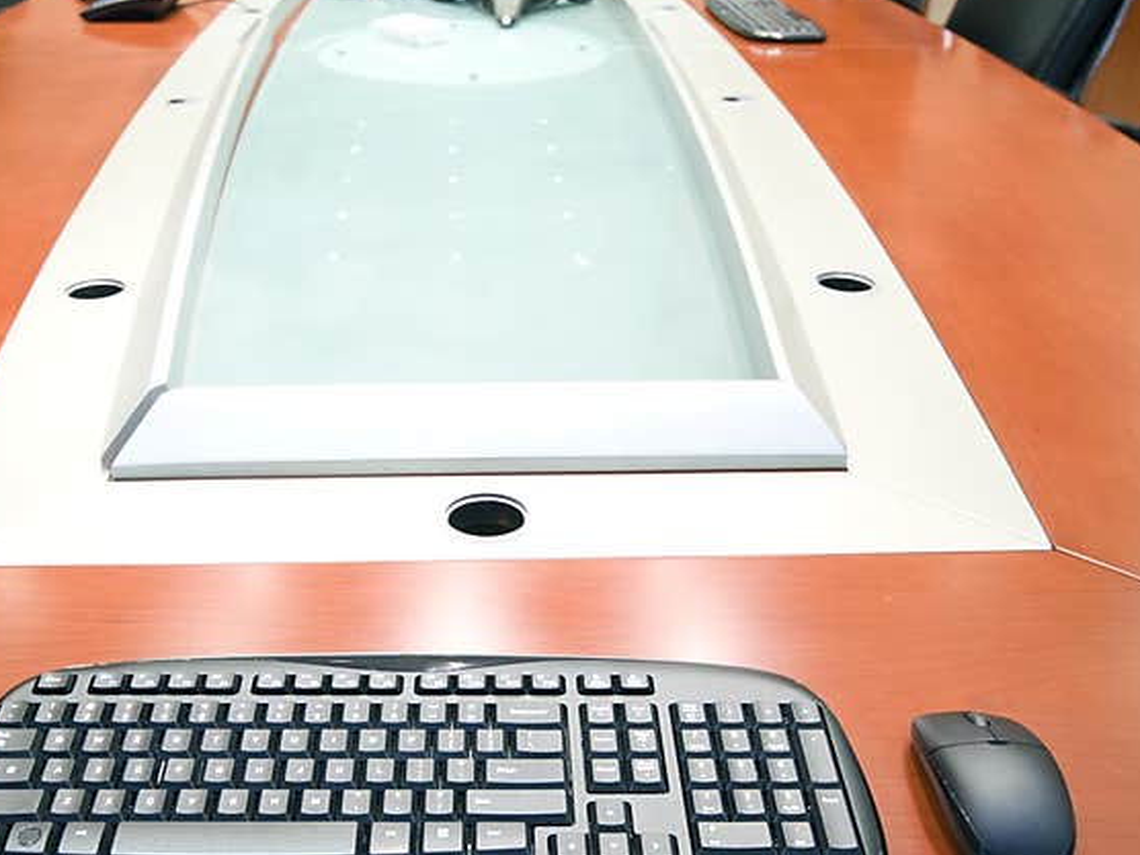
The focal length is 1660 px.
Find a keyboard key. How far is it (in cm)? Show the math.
Location: (238, 843)
Endpoints: (113, 843), (355, 843)
Size in pixels = 355 - 113 = 242 px
Actual size: about 11.7 cm
Distance = focal length * actual size / size in pixels = 1660 * 11.7 / 242 = 80.3 cm
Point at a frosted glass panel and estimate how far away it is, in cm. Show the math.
Location: (466, 210)
Endpoints: (220, 206), (724, 218)
Size in pixels = sqrt((724 - 220)^2 + (218 - 206)^2) = 504 px
Actual size: about 48.3 cm
Distance = focal length * actual size / size in pixels = 1660 * 48.3 / 504 = 159.1 cm
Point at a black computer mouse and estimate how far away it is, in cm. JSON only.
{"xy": [999, 796], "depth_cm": 82.1}
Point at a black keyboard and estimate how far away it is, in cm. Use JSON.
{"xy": [396, 788], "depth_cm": 82.4}
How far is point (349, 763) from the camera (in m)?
0.83
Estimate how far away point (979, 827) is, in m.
0.81
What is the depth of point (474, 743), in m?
0.84
